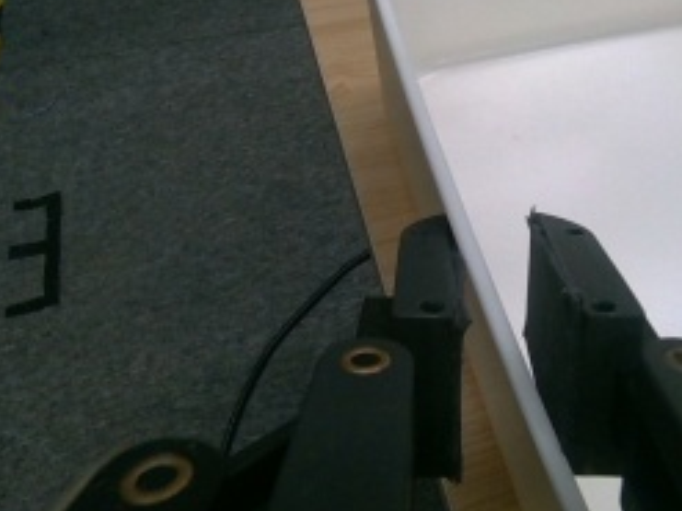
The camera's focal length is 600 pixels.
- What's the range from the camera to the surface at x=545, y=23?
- 22.6 cm
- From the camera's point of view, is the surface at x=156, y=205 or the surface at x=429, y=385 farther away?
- the surface at x=156, y=205
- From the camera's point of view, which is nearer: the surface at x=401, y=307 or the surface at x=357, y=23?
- the surface at x=401, y=307
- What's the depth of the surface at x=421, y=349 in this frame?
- 7.6 cm
